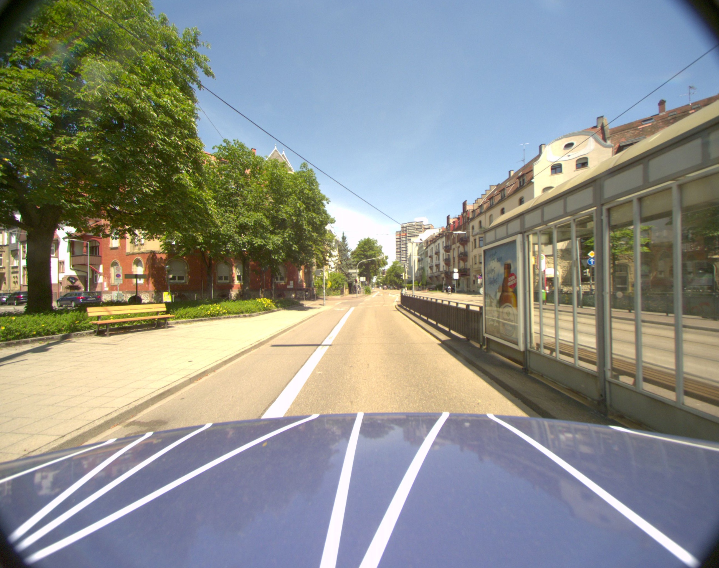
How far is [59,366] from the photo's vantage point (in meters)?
5.23

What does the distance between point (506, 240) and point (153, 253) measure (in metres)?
30.9

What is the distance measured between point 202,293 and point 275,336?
2422cm

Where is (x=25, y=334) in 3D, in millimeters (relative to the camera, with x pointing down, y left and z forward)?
(1199, 8483, 6386)

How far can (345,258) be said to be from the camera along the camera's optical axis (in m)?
51.1

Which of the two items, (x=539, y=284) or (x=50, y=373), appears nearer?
(x=539, y=284)

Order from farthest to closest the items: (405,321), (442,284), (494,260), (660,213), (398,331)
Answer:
(442,284) > (405,321) > (398,331) > (494,260) > (660,213)

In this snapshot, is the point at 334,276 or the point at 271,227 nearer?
the point at 271,227

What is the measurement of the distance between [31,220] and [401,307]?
17.9m

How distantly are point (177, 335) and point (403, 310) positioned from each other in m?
11.4

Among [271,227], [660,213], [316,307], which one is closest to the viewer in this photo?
[660,213]

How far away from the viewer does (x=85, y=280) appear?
36440mm

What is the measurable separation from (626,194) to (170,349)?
9.12 meters

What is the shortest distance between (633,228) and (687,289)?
0.70 metres

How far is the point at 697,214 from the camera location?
189 centimetres

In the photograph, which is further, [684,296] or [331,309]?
[331,309]

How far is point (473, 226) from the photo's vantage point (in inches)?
2084

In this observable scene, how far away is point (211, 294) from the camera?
26092 mm

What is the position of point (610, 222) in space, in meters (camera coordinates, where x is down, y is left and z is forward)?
(-0.65, -2.50, 2.53)

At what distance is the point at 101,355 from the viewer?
5956mm

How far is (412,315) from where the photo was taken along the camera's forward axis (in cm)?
1303

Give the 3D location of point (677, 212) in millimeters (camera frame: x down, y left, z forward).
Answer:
(-590, -2511, 2002)

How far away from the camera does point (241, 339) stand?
8056 millimetres
